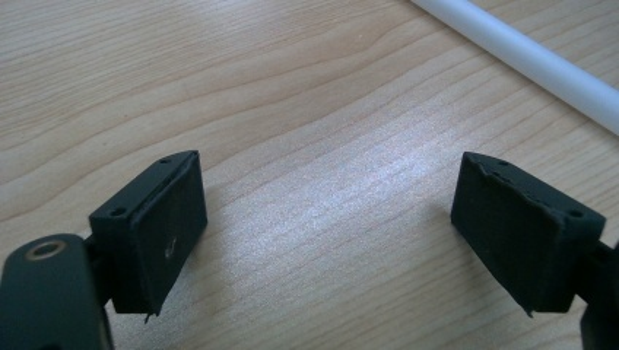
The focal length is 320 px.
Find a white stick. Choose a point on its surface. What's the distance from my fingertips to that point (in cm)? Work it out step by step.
Where the fingertips would meet: at (337, 180), depth ≈ 11.2 cm
White stick: at (591, 96), depth ≈ 11.7 cm
Ahead = object depth - fingertip depth = 11.7 - 11.2 = 0.5 cm
Right of the fingertips ≈ 9.5 cm
Down from the fingertips ≈ -3.1 cm
Distance = √(ahead² + right² + down²) = √(0.5² + 9.5² + (-3.1)²) = 10.0 cm
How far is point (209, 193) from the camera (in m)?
0.107
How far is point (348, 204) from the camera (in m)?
0.106
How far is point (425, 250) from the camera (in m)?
0.100
